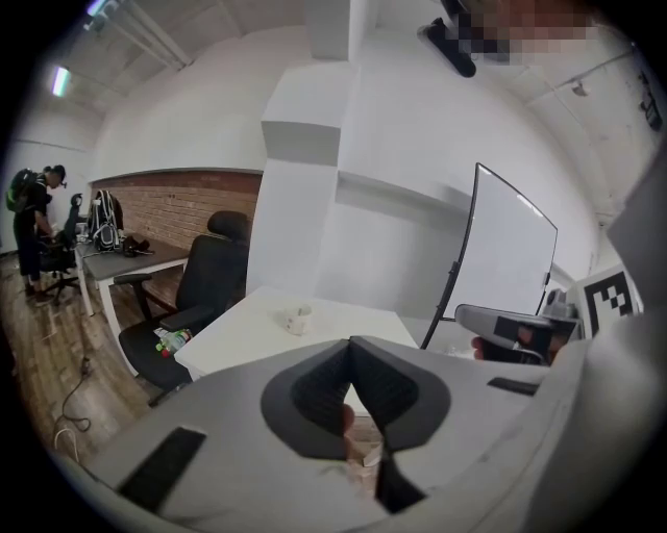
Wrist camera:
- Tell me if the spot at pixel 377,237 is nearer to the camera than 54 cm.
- No
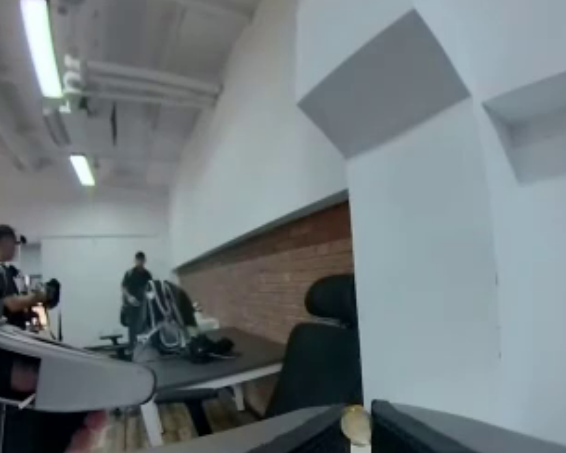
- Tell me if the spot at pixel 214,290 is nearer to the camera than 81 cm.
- No
